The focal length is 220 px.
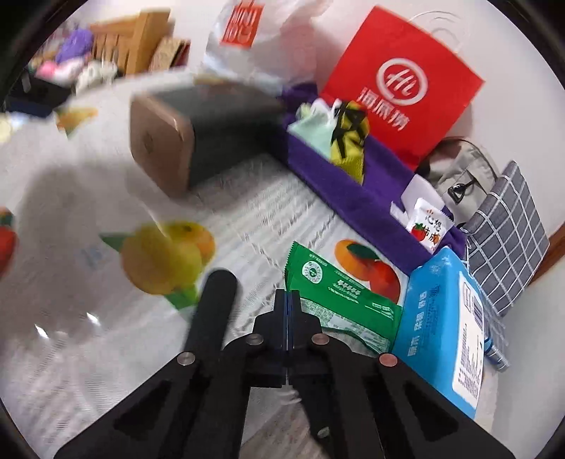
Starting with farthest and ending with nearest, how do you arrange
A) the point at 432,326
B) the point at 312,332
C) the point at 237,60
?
the point at 237,60 → the point at 432,326 → the point at 312,332

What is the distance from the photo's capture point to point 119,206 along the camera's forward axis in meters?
0.122

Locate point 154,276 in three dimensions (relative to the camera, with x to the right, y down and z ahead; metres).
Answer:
(-0.079, 0.022, 0.112)

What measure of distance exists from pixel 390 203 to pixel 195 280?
0.261 metres

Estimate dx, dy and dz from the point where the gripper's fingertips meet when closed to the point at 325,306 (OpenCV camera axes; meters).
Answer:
(0.025, 0.009, 0.015)

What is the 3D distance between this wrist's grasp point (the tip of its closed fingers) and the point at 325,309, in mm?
30

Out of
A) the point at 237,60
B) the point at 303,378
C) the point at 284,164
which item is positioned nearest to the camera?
the point at 303,378

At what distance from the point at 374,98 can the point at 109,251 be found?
409 mm

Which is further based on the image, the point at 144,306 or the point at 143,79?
the point at 143,79

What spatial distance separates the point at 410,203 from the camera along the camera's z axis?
0.277 meters

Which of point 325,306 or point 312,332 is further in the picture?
point 325,306

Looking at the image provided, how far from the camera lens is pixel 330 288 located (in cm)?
15.5

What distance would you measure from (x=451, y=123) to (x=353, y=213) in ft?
0.897

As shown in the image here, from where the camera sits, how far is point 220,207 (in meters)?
0.163

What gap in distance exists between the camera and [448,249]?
0.556ft

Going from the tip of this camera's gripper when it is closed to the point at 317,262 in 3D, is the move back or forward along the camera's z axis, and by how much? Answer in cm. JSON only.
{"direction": "forward", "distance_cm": 3.6}

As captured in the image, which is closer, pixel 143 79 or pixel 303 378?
pixel 303 378

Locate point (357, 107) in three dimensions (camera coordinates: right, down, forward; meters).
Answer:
(0.087, -0.165, 0.225)

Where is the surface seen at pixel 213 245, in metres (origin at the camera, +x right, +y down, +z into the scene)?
(-0.050, 0.003, 0.142)

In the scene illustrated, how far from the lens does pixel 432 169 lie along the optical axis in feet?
1.070

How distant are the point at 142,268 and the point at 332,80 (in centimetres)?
40.5

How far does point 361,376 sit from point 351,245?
0.496ft

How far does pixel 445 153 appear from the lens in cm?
32.1

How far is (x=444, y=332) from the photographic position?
10.8 cm

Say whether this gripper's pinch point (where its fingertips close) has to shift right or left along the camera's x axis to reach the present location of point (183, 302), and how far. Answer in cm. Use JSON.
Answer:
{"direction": "left", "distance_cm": 6.1}

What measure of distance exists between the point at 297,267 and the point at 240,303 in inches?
1.96

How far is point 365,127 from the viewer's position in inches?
10.09
